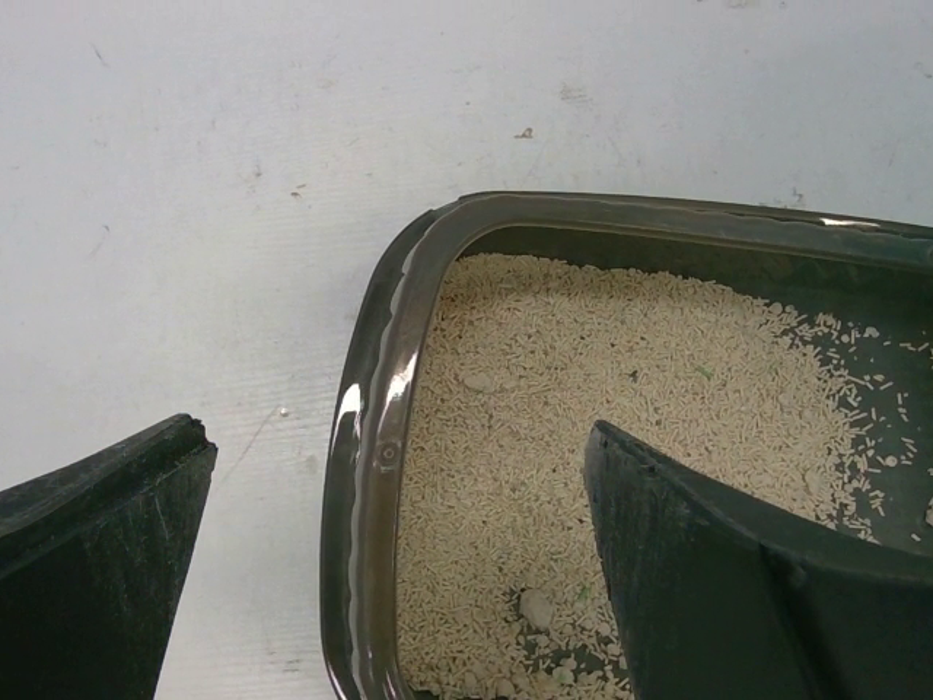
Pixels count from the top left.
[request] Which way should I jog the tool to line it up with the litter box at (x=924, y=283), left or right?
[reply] right
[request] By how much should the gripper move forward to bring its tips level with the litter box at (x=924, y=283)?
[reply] around 4.9 in
